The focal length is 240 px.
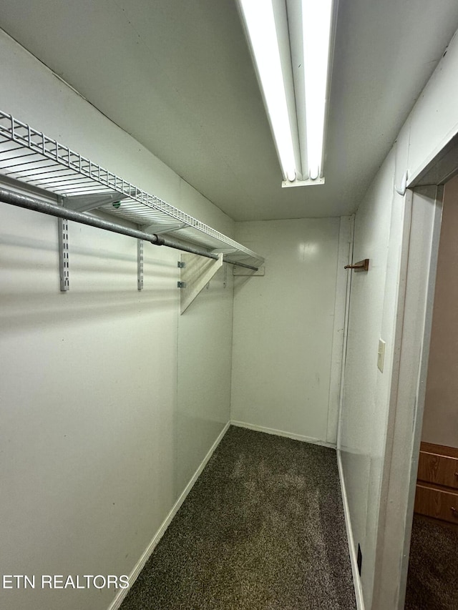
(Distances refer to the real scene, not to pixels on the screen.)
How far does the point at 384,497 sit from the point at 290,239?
222cm

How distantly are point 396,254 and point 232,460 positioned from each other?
2.29m

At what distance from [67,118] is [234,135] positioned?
701 millimetres

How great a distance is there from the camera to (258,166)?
4.89ft

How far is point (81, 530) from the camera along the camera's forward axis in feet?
3.48

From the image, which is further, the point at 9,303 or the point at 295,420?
the point at 295,420

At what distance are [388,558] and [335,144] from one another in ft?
6.31

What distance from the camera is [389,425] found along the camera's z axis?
103 centimetres

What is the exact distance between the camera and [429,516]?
176 centimetres

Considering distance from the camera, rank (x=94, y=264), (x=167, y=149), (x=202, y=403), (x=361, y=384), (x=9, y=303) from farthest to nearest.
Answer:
(x=202, y=403) > (x=361, y=384) > (x=167, y=149) > (x=94, y=264) > (x=9, y=303)

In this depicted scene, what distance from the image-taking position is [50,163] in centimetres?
76

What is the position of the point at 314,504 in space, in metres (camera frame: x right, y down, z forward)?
(0.67, 1.57, 1.91)

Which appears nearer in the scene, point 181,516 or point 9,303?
point 9,303

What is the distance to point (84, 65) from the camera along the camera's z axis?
0.83 meters

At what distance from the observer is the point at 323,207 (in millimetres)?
2223

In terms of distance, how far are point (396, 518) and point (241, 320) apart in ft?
6.73

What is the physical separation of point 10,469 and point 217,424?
2.04 m

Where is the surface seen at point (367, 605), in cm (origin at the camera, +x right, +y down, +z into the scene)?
(66, 142, 115)

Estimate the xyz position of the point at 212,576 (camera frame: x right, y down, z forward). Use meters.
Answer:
(-0.09, 1.58, 1.42)

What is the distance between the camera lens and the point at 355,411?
1794 mm

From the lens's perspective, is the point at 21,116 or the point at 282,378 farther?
the point at 282,378

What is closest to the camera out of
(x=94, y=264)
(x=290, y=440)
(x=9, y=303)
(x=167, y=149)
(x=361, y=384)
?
(x=9, y=303)

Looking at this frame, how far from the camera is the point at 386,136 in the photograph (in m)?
1.16
